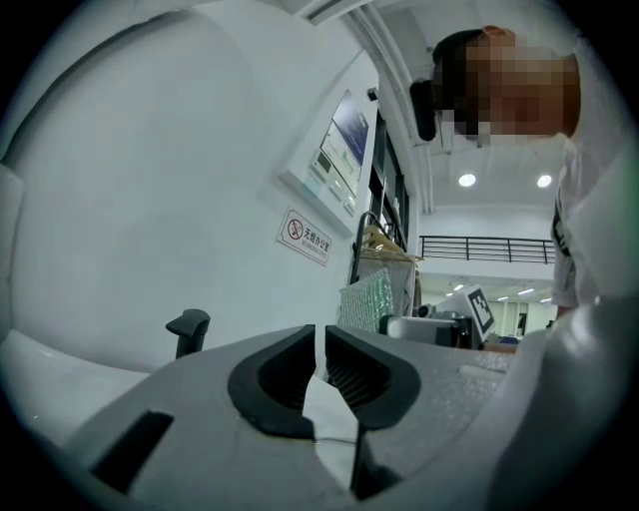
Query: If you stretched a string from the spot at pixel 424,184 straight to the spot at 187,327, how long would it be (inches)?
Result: 252.3 in
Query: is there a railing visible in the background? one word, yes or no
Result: yes
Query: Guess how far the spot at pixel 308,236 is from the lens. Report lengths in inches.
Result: 20.6 in
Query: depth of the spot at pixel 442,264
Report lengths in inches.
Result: 185.7 in
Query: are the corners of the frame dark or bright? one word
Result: dark
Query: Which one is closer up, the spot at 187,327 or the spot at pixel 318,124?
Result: the spot at 187,327
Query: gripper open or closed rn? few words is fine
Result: slightly open, narrow gap
